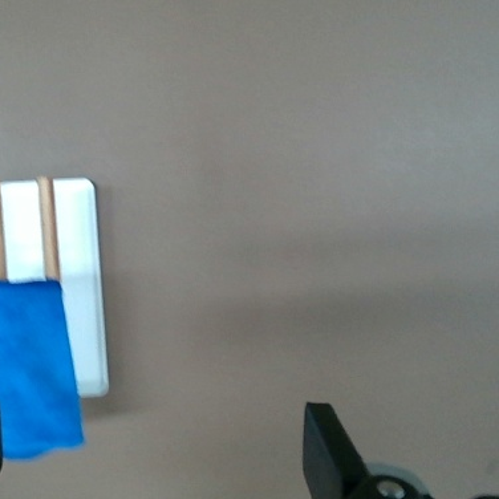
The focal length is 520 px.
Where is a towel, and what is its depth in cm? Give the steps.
Location: (11, 323)
Edge pixels: (1, 281), (30, 458)
Size in pixels = sqrt((30 - 1)**2 + (458 - 281)**2) = 179 px
Actual size ~ 15.7 cm
Depth = focal length * actual size / size in pixels = 520 * 15.7 / 179 = 45.6 cm
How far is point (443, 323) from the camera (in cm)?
59.7
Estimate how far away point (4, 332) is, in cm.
42.4
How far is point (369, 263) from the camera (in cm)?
58.9
